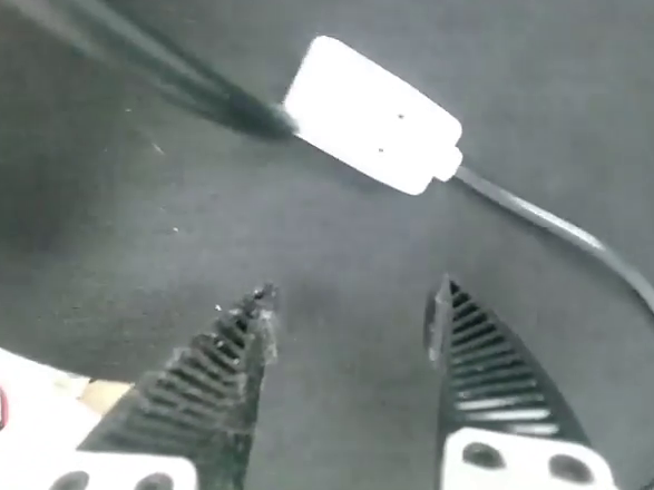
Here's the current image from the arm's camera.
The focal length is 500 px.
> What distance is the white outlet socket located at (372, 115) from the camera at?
around 16.1 centimeters
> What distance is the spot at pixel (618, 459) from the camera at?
around 24.7 centimeters
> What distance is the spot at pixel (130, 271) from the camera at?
around 18.9 centimeters
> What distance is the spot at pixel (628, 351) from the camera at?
around 21.9 centimeters
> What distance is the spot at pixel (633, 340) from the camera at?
around 21.6 centimeters
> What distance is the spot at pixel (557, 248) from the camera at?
around 19.5 centimeters
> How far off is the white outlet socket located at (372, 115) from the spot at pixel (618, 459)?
around 21.2 centimeters
